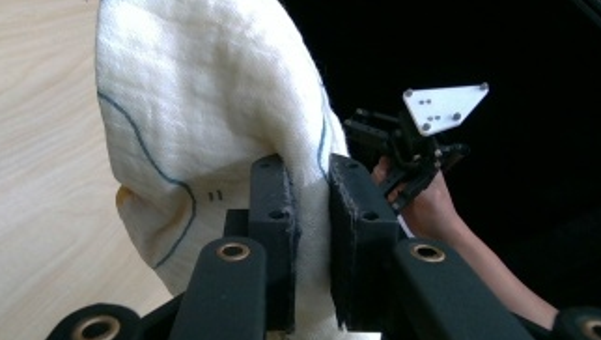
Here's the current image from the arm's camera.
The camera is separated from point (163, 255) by 12.7cm.
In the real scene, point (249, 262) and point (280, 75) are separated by 4.6cm, point to point.
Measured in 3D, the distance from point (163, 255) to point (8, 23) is 33.1cm.
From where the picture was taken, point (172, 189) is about 11.2cm away.
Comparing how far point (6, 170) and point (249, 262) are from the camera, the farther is point (6, 170).
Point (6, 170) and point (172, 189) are 21.7cm apart.
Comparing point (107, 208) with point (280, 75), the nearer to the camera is point (280, 75).
